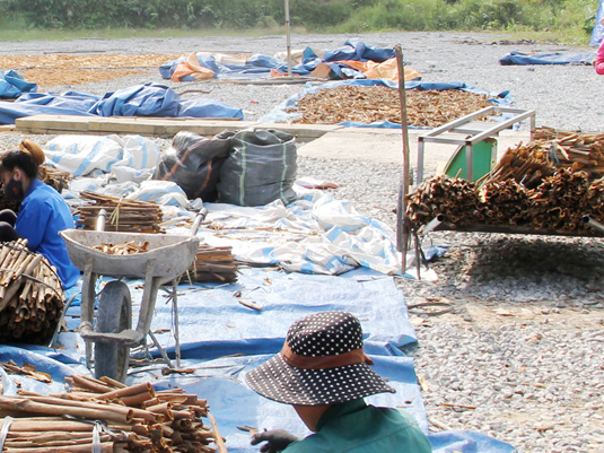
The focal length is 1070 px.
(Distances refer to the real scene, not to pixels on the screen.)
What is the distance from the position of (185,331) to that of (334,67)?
60.8 feet

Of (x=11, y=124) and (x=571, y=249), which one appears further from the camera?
(x=11, y=124)

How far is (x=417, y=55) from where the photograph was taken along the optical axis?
113ft

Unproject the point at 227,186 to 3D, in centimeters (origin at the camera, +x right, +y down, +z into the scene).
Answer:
(-79, -42, 1122)

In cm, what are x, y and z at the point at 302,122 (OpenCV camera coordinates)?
(-1, -174, 1797)

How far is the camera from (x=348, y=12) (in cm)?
5932

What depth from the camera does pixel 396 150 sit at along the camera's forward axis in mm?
15105

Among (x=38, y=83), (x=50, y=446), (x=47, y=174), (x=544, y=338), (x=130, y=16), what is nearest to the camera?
(x=50, y=446)

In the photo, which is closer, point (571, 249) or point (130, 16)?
point (571, 249)

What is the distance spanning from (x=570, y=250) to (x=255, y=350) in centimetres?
375

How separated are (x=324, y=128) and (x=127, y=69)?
13.1 meters

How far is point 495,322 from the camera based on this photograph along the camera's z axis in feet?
25.2

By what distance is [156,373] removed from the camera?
6.59m

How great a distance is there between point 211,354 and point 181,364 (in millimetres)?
303

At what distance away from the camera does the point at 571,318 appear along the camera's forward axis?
25.5ft

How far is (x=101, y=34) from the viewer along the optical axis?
5156cm

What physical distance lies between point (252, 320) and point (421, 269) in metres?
2.04

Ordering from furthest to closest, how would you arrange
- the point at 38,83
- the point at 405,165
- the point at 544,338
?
the point at 38,83, the point at 405,165, the point at 544,338

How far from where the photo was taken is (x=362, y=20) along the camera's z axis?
55.8 metres

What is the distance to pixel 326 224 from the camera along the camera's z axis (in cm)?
1013

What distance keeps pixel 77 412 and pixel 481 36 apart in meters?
42.4

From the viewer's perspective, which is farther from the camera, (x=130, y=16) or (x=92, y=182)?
(x=130, y=16)

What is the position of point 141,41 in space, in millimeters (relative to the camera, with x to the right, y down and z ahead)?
(-6743, -7772, 44764)
